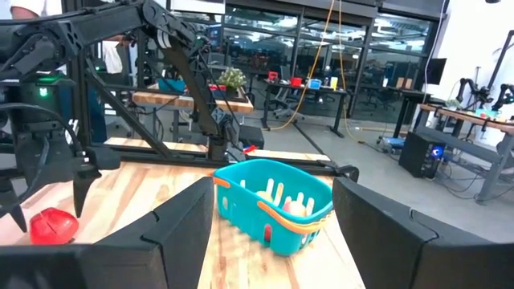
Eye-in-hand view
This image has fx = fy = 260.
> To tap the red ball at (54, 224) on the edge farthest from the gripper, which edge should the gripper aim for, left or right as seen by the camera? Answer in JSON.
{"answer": "left"}
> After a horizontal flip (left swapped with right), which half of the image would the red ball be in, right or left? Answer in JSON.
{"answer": "right"}
